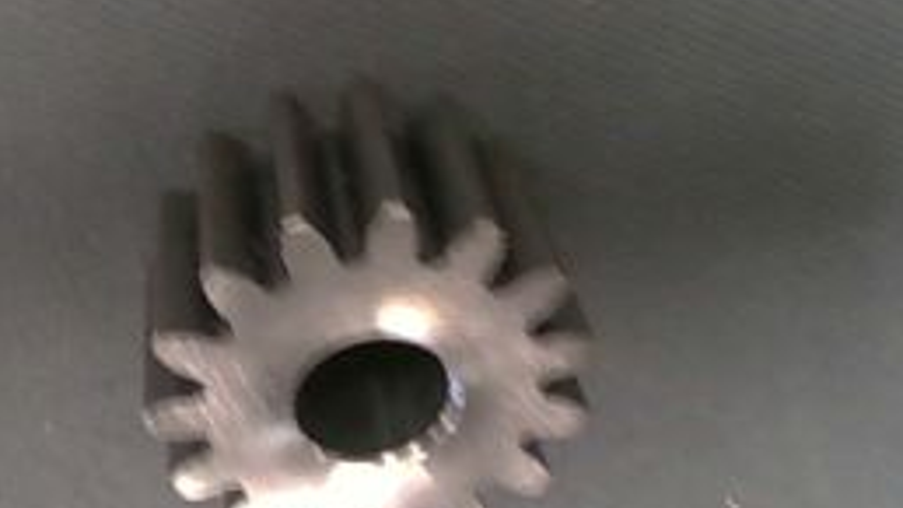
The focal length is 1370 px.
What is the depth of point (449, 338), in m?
0.12
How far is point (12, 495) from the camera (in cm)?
15.9
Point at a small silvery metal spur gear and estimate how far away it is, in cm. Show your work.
Pixel: (369, 338)
Edge pixels: (152, 322), (582, 322)
Apparent size = 582 - 152 = 430 px
Real size ≈ 3.9 cm
Depth = focal length × real size / apparent size = 1370 × 3.9 / 430 = 12.4 cm
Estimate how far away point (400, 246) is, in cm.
11.8
